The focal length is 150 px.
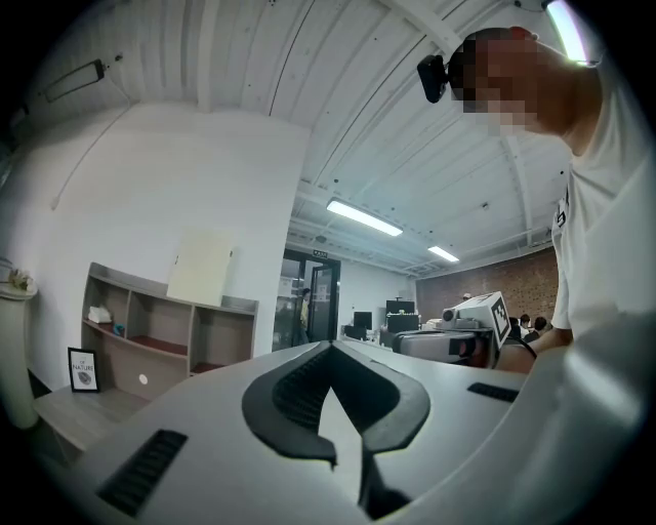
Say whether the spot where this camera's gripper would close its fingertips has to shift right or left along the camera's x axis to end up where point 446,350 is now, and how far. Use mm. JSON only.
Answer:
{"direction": "right", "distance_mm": 127}

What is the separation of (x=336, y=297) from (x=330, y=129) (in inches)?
131.57

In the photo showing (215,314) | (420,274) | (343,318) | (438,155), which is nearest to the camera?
(215,314)

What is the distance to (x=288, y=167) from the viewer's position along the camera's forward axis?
1006 mm

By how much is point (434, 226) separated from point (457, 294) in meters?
2.666

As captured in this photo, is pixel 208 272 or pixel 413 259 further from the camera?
pixel 413 259

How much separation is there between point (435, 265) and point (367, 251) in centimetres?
228.2

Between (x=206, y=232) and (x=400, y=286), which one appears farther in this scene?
(x=400, y=286)

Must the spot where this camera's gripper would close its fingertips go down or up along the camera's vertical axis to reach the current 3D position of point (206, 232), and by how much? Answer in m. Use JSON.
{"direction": "up", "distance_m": 0.191}

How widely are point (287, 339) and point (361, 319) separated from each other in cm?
168.0

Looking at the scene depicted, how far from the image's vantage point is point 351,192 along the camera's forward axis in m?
2.057

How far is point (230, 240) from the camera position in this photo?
636mm

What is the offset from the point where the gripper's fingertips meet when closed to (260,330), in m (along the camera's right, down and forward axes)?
(-0.338, 0.286, 0.580)

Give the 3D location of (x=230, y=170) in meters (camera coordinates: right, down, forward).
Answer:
(-0.625, -0.583, 0.808)

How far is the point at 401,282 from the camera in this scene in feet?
15.938

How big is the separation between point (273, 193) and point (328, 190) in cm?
132.7

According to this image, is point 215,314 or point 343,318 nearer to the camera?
point 215,314

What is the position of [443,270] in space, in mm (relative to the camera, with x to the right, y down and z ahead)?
(3623, 265, 4209)

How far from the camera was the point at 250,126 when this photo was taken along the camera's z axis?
956 mm

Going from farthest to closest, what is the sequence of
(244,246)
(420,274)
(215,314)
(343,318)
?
1. (420,274)
2. (343,318)
3. (244,246)
4. (215,314)

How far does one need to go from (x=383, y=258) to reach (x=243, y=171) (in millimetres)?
3968

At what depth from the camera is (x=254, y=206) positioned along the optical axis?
83.0cm

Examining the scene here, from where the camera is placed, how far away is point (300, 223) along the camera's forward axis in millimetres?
2623

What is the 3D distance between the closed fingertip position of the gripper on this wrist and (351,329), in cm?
347.2

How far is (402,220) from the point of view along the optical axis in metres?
2.579

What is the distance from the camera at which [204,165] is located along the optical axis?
735 millimetres

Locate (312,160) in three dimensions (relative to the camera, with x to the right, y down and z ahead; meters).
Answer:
(-0.184, -1.175, 1.598)
